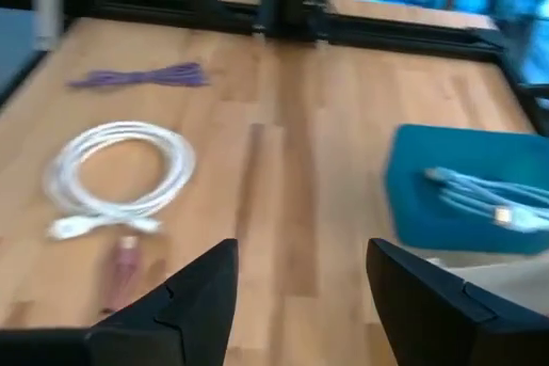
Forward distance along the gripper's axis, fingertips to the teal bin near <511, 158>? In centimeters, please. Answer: 29.8 cm
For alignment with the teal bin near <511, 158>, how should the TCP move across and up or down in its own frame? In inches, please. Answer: 10.5 in right; 1.9 in down
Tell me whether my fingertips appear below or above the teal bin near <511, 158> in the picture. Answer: below
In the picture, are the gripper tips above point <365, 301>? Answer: yes
